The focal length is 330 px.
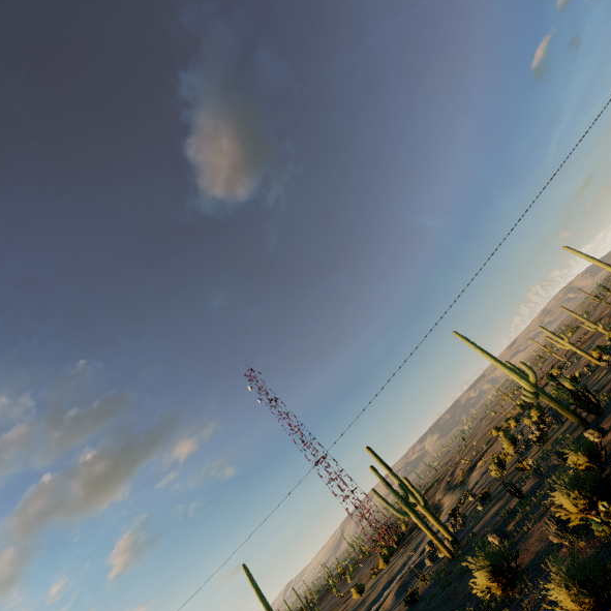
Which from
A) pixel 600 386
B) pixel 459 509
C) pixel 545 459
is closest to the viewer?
pixel 545 459

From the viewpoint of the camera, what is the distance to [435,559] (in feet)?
94.6

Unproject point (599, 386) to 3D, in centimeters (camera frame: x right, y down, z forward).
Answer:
(2727, 756, 3081)

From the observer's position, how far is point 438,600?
19.8 meters

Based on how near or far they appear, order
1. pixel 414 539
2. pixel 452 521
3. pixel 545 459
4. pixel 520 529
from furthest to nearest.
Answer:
pixel 414 539
pixel 452 521
pixel 545 459
pixel 520 529

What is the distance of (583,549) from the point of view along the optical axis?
457 inches

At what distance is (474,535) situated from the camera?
24086mm

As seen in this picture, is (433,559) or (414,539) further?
(414,539)

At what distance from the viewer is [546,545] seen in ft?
46.8

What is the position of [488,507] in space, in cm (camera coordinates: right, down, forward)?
(1573, 1740, 2828)

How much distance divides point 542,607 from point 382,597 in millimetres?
37550

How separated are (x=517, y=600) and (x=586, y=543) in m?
3.52

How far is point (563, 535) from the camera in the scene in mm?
13157

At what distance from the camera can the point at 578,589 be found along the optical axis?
27.8ft

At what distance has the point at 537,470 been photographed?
23.7 meters

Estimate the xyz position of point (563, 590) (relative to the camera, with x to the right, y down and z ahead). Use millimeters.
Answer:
(6489, 7182, 8238)

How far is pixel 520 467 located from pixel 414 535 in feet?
153

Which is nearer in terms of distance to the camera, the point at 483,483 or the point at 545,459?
the point at 545,459

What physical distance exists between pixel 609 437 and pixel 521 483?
28.2ft

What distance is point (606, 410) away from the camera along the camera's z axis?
2265 cm

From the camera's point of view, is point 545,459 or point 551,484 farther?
point 545,459

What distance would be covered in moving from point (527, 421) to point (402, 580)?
33167 millimetres

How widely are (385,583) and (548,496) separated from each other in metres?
35.8
